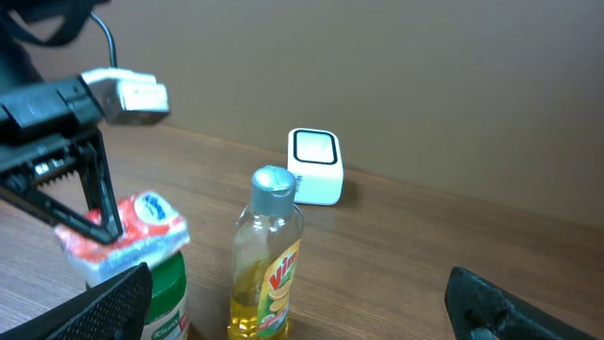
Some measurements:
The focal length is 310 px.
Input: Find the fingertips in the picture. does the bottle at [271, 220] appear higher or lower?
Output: Higher
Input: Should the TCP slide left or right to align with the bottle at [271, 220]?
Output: Left
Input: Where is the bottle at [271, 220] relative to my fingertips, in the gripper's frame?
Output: 0.8 in left, 1.9 in down, 4.1 in forward
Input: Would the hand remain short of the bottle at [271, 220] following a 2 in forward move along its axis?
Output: Yep
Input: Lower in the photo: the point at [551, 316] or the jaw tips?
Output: The point at [551, 316]
